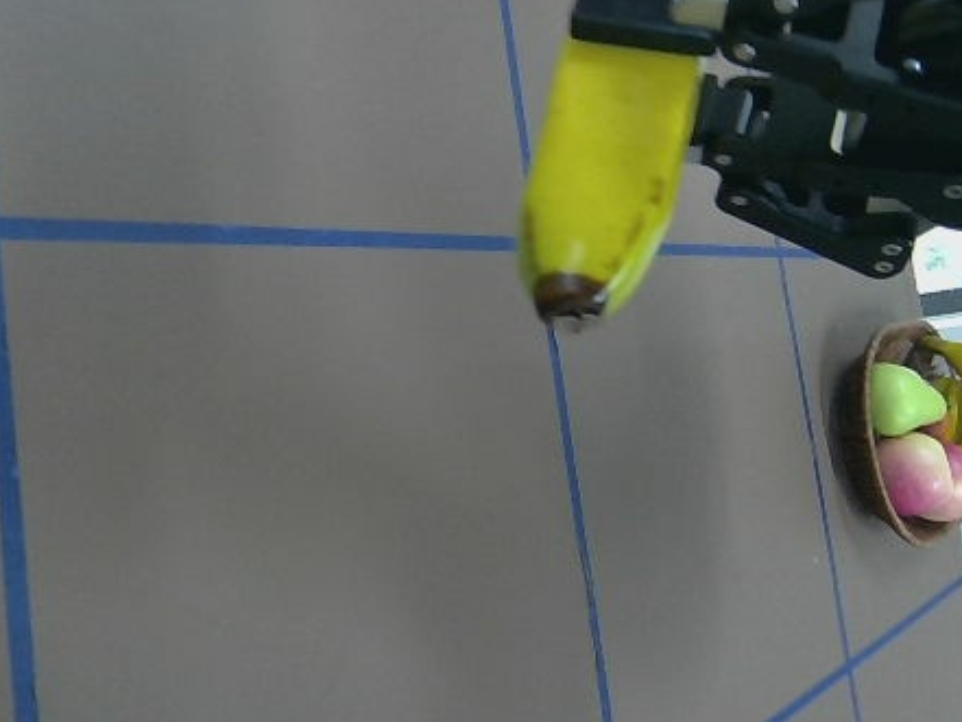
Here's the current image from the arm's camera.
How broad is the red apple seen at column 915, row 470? Approximately 0.061 metres.
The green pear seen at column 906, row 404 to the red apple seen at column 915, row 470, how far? Approximately 0.062 metres.
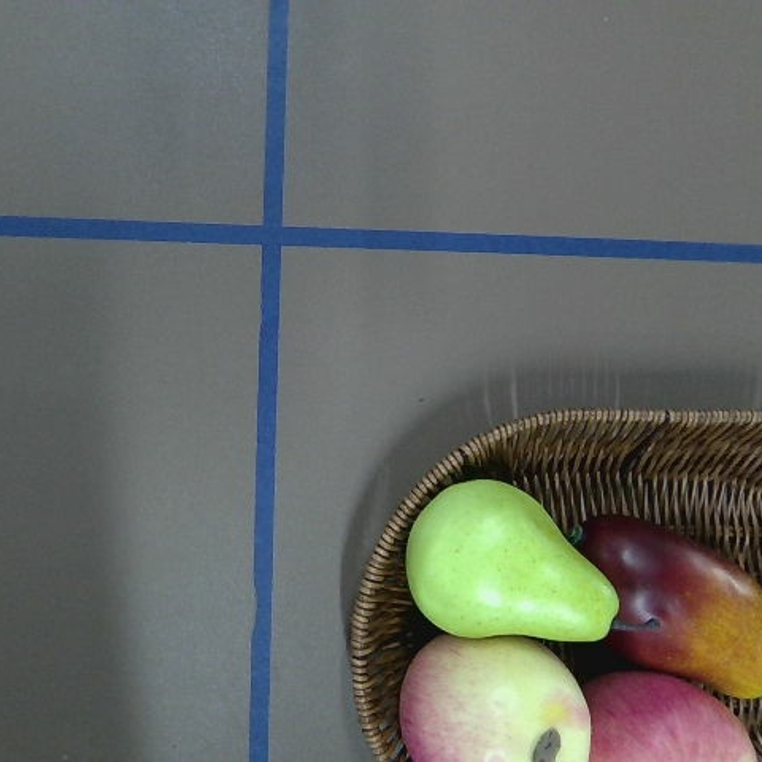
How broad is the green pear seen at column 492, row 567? Approximately 0.077 metres.
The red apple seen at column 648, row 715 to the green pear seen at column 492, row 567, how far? Approximately 0.100 metres.
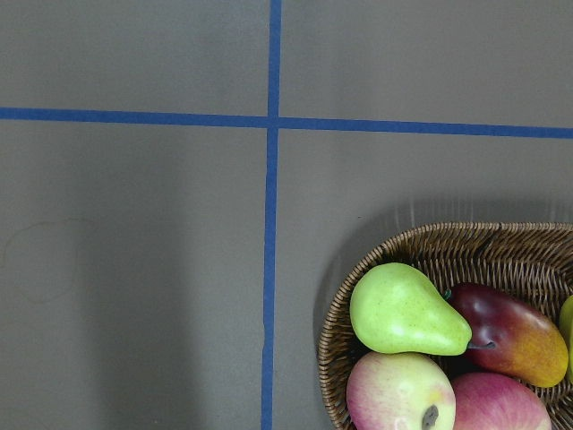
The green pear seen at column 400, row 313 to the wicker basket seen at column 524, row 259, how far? Approximately 0.155 metres.
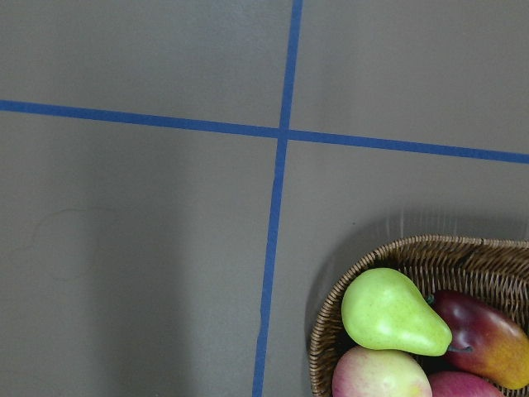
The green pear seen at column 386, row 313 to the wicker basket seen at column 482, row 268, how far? Approximately 0.138 metres.
